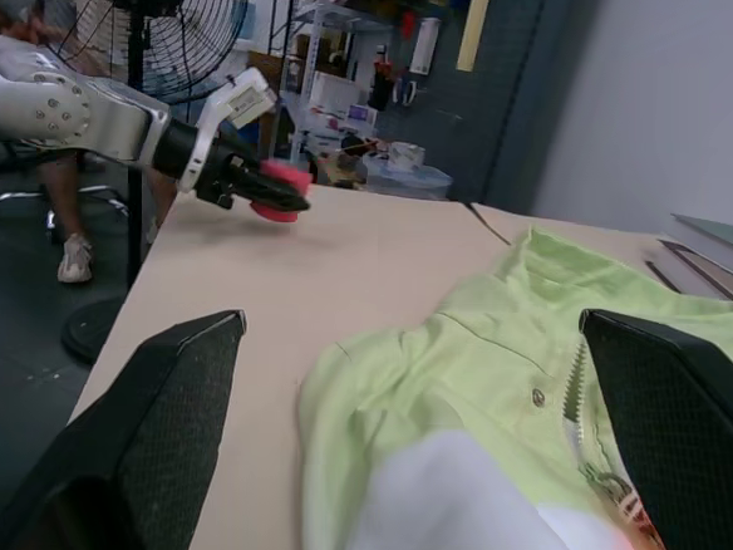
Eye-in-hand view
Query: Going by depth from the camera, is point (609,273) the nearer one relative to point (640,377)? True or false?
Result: False.
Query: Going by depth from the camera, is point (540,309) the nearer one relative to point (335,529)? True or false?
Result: False.
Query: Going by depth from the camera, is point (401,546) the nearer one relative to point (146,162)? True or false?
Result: True.
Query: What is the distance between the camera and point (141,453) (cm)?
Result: Approx. 6.0 cm.
